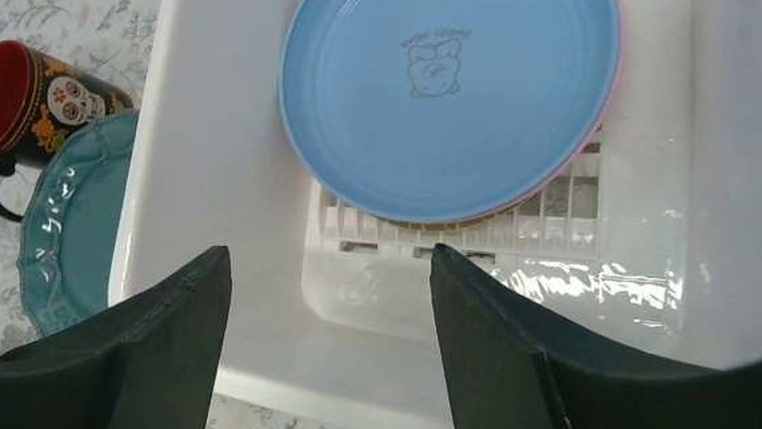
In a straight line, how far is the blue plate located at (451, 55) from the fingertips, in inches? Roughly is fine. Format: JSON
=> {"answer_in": 8}
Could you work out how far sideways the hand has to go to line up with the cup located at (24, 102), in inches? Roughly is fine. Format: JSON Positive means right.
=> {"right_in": -10}
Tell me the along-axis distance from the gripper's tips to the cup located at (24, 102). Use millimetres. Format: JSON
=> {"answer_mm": 247}
